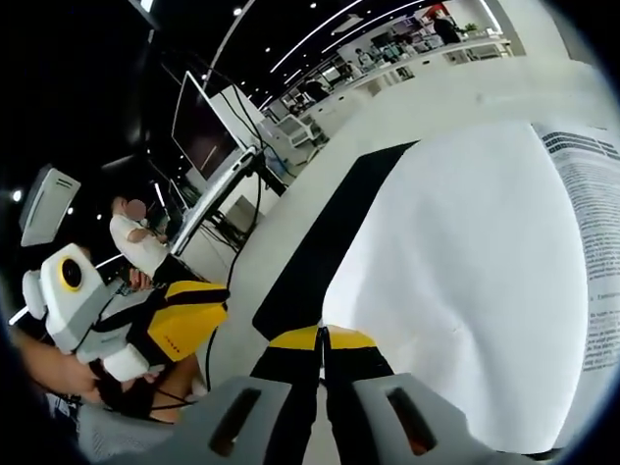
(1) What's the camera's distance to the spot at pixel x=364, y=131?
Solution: 44.8 cm
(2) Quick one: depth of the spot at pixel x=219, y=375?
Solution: 18.8 cm
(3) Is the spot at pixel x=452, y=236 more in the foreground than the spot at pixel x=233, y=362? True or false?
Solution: true
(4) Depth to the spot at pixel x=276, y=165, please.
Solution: 359.0 cm
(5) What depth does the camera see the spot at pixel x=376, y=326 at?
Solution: 12.5 cm
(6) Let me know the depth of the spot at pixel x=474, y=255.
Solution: 10.4 cm
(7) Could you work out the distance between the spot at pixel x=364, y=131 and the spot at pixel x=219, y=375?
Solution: 54.6 cm
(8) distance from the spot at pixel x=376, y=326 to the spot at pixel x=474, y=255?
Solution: 8.3 cm
